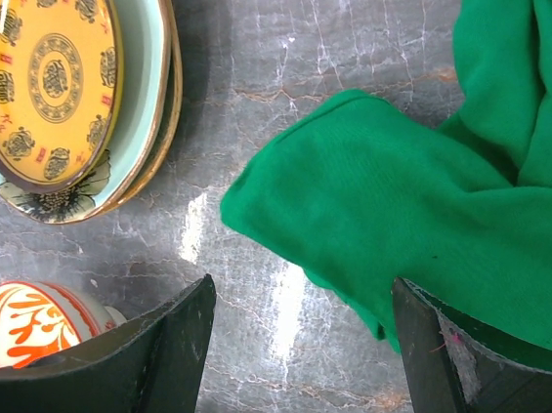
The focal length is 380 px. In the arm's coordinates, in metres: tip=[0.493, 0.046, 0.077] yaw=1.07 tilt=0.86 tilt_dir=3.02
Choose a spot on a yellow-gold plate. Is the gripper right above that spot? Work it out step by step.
Yellow-gold plate: pixel (59, 46)
Spot straight below the gripper: (318, 280)
Gap right in the image ~ -0.182 m
Gap up in the image ~ 0.133 m
Image right, in the arm's axes = (cos(yaw), sin(yaw)) = (cos(1.07), sin(1.07)) = (0.480, 0.877)
Image up, in the arm's axes = (-sin(yaw), cos(yaw)) = (-0.877, 0.480)
Move = gap right * image right + gap up * image up = -0.182 * (0.480, 0.877) + 0.133 * (-0.877, 0.480) = (-0.204, -0.096) m
Target = tip + move = (0.493, 0.046) + (-0.204, -0.096) = (0.289, -0.050) m
Distance to move = sqrt((-0.204)**2 + (-0.096)**2) = 0.225 m
Lined up (within 0.02 m)? 0.225 >= 0.02, so no
